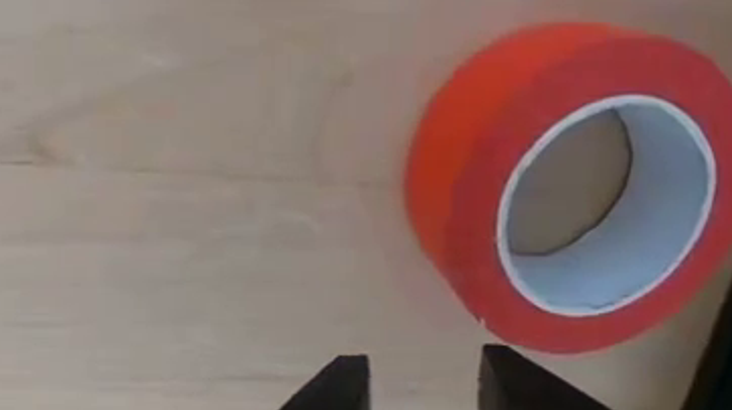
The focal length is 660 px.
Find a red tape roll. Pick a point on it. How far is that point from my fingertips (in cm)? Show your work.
Where the fingertips would meet: pixel (421, 373), depth ≈ 10.9 cm
Red tape roll: pixel (565, 299), depth ≈ 13.9 cm
Forward = object depth - fingertip depth = 13.9 - 10.9 = 3.0 cm
Right of the fingertips ≈ 3.3 cm
Down from the fingertips ≈ -1.0 cm
Straight-line distance = √(forward² + right² + down²) = √(3.0² + 3.3² + (-1.0)²) = 4.6 cm
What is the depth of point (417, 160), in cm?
13.4
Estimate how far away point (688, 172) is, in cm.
13.6
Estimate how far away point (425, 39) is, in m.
0.129
